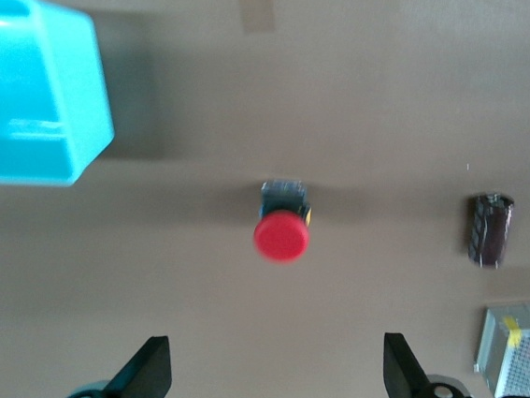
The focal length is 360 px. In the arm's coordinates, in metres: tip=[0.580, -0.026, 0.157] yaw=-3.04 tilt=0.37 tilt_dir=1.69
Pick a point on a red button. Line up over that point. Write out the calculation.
Red button: at (281, 235)
Going straight down, the gripper lands at: (285, 231)
Error right in the image ≈ -0.003 m
Error up in the image ≈ -0.003 m
Image right, in the arm's axes = (cos(yaw), sin(yaw)) = (cos(-3.04), sin(-3.04)) = (-0.995, -0.101)
Image up, in the arm's axes = (-sin(yaw), cos(yaw)) = (0.101, -0.995)
Move = error right × image right + error up × image up = -0.003 × (-0.995, -0.101) + (-0.003) × (0.101, -0.995) = (0.003, 0.003) m
Target = tip + move = (0.580, -0.026) + (0.003, 0.003) = (0.583, -0.023) m
Length of the move = √(0.003² + 0.003²) = 0.004 m
Lined up before moving (within 0.02 m)? 0.004 < 0.02, so yes
